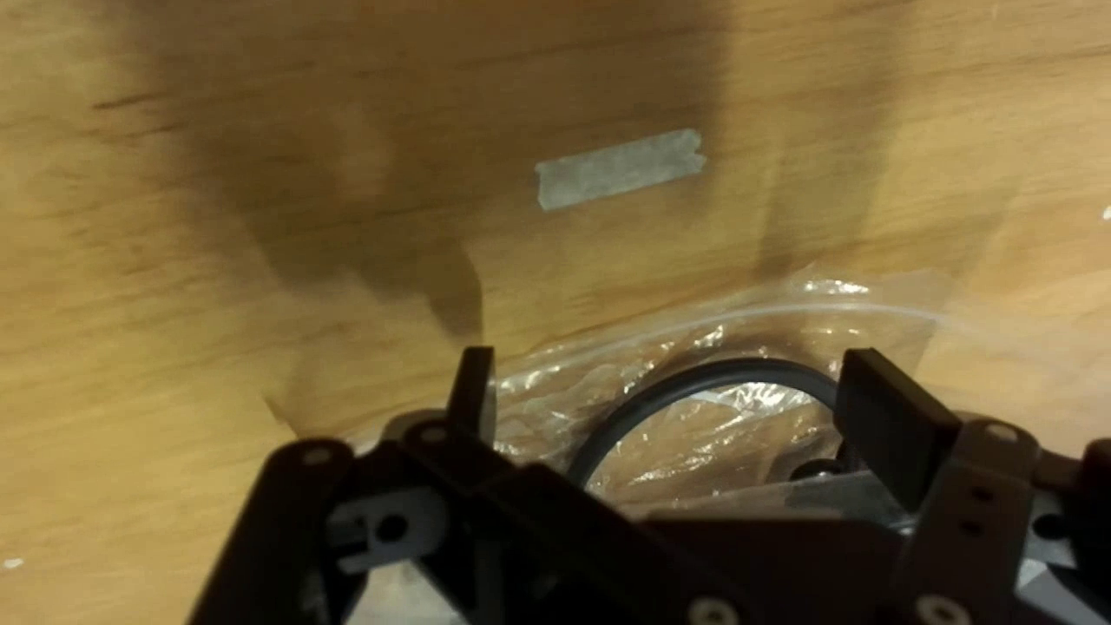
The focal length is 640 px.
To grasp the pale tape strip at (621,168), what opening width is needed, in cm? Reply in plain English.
Edge to edge, the pale tape strip at (621,168) spans 1.2 cm.
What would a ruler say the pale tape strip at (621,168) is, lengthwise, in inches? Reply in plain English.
End to end, the pale tape strip at (621,168) spans about 1.5 in.
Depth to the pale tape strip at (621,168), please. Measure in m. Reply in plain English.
The pale tape strip at (621,168) appears at a camera distance of 0.148 m.
